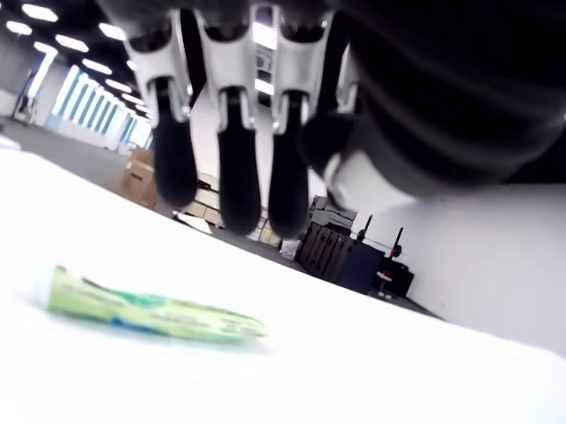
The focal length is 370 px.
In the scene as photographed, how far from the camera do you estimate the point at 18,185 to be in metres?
0.33

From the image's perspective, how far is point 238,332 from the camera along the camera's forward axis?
0.22 metres

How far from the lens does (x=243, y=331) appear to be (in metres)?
0.22

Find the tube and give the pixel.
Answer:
[149, 313]

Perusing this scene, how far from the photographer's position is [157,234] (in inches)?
17.61
